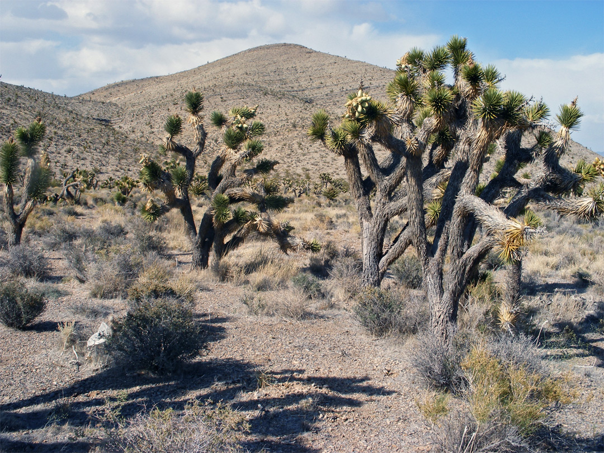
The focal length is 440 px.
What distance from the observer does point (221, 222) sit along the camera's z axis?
10.6 m

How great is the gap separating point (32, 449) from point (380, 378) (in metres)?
3.79

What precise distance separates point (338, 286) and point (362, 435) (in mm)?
5661

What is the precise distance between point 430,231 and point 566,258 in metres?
4.04

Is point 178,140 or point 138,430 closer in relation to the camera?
point 138,430

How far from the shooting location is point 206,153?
142 feet

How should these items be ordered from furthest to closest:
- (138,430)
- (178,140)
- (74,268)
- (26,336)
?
(178,140), (74,268), (26,336), (138,430)

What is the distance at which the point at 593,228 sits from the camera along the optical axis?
1686 cm

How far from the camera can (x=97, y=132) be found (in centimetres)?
3938

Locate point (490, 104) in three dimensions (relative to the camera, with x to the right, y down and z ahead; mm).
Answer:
(2524, -1639, 5863)

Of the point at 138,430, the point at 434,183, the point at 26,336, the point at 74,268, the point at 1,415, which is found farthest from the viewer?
the point at 74,268

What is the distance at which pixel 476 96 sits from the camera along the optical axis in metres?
6.66

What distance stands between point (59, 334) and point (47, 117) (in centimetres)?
3731

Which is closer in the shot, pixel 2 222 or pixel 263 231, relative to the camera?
pixel 263 231

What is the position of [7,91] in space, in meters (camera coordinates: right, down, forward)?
(-26.61, -12.20, 39.50)

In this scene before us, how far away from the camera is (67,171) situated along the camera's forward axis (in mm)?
29359

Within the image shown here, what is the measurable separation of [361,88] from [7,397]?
6.42m

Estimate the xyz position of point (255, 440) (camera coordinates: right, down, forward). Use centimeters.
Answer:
(-44, 202, 412)

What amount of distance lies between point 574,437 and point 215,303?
6185 mm

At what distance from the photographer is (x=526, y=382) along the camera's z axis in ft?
13.5

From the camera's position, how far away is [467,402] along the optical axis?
4.63 meters

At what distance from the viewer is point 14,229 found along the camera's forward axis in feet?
37.3

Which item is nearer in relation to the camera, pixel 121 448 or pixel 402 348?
pixel 121 448
